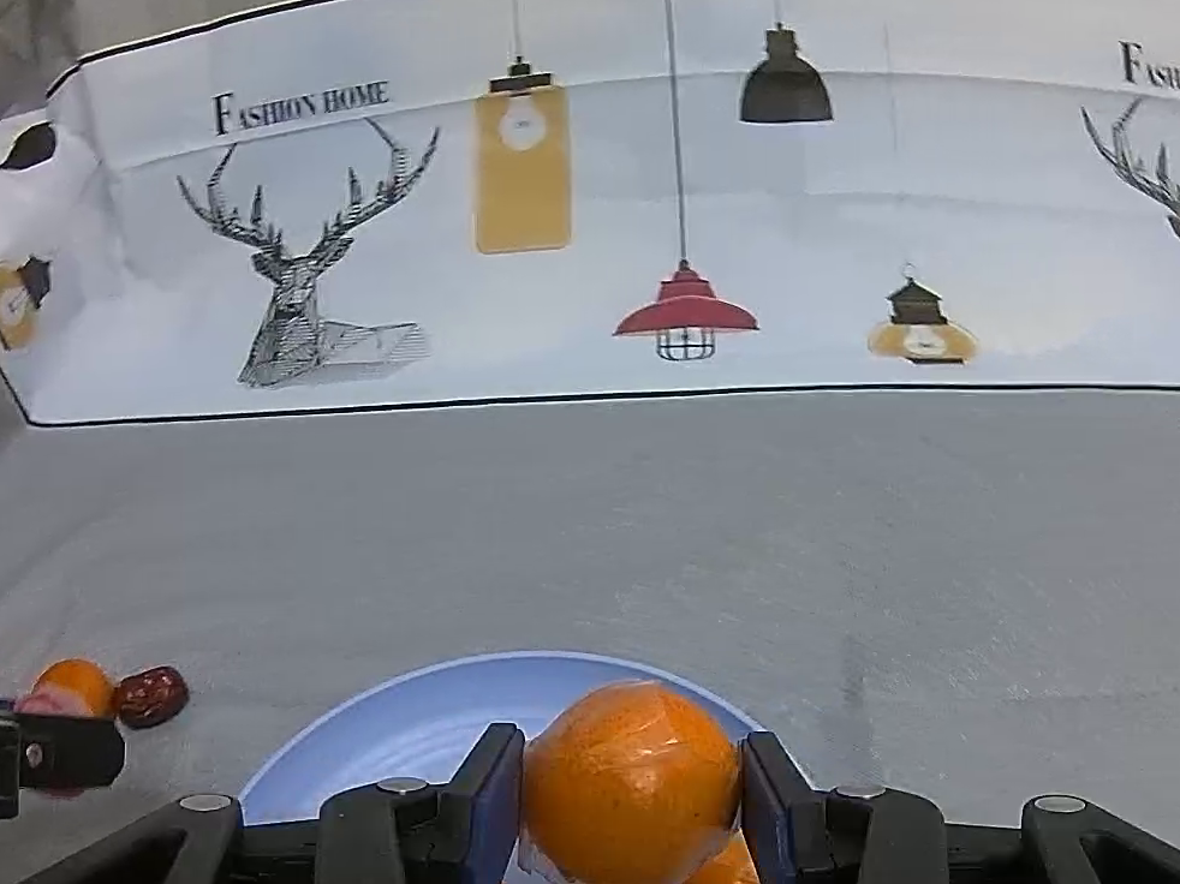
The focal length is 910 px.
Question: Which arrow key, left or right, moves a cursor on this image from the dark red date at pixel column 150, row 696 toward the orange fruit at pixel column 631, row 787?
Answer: right

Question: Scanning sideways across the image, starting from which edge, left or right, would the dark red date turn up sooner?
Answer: left

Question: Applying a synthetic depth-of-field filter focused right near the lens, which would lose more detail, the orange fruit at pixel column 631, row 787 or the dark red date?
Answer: the dark red date

